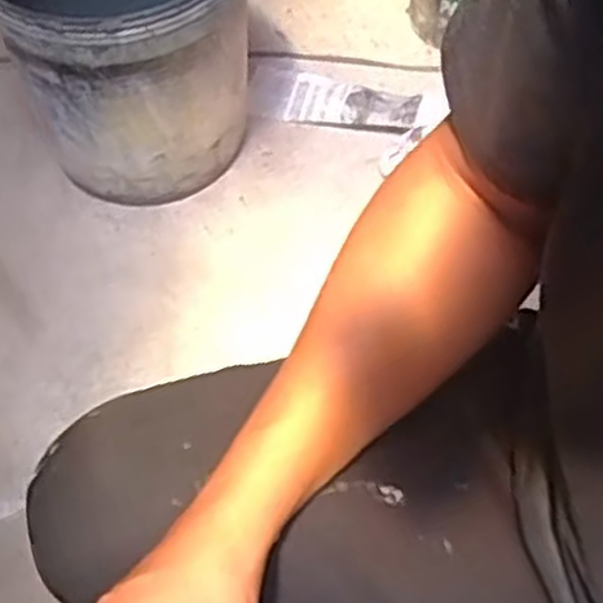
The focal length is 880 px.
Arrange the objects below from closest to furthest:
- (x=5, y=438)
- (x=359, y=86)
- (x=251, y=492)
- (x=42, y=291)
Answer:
1. (x=251, y=492)
2. (x=5, y=438)
3. (x=42, y=291)
4. (x=359, y=86)

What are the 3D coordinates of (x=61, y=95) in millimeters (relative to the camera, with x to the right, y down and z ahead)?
(-257, -221, 919)

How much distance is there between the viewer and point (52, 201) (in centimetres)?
112.5

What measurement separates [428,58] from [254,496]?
934 mm

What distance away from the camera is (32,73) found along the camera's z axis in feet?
3.006

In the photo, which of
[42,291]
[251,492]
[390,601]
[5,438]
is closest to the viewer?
[251,492]

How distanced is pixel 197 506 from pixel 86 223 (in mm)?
746

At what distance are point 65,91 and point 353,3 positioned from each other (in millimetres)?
537

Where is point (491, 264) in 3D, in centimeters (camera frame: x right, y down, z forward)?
(9.1, -1.8, 43.6)

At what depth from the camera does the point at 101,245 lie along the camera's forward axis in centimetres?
107.9

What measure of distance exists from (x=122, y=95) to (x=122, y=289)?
0.240 metres

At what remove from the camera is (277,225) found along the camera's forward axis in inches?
42.83

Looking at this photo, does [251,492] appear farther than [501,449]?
No

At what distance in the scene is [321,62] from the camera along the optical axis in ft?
4.058

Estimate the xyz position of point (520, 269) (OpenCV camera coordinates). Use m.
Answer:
(0.108, -0.016, 0.447)

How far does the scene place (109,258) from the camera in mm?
1066

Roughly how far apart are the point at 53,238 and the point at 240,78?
30.8cm

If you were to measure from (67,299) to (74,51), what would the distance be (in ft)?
1.033

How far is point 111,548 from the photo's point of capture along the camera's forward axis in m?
0.483

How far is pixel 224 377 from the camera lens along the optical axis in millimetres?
532

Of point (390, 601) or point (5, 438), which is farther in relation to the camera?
point (5, 438)

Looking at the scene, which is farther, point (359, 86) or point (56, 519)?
point (359, 86)

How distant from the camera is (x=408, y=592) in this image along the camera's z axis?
0.453m
